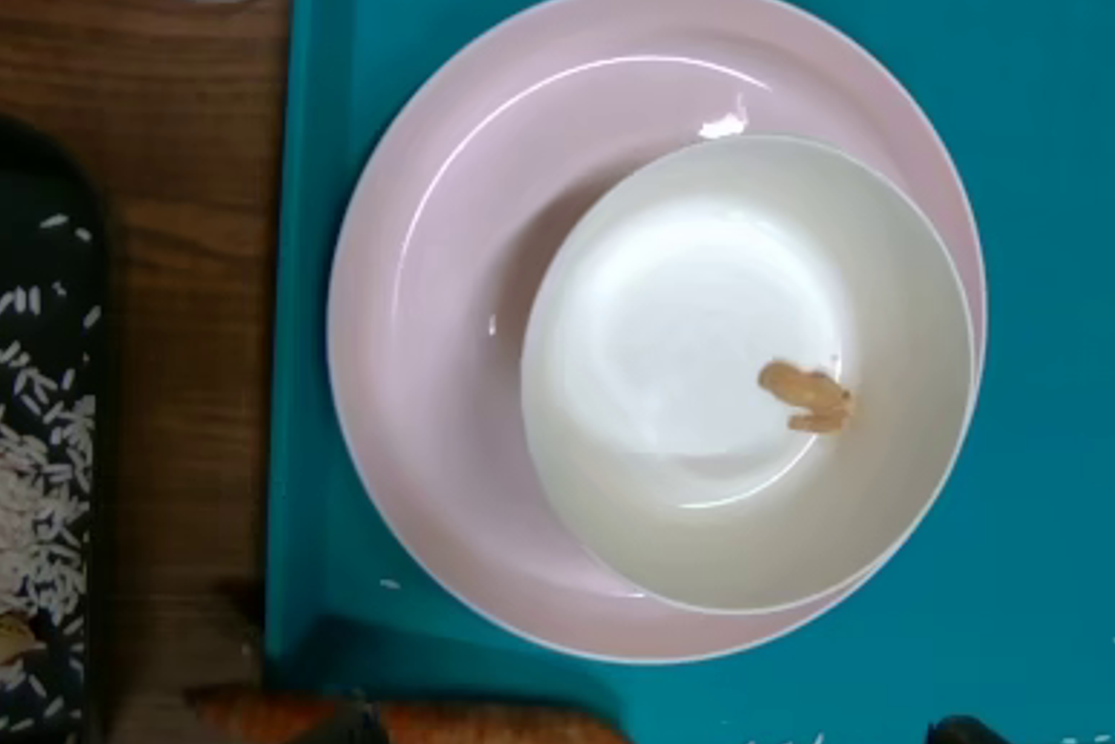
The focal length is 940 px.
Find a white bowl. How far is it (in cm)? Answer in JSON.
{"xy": [756, 258], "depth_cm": 27.1}
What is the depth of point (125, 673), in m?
0.256
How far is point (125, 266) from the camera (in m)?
0.240
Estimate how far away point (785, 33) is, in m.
0.251
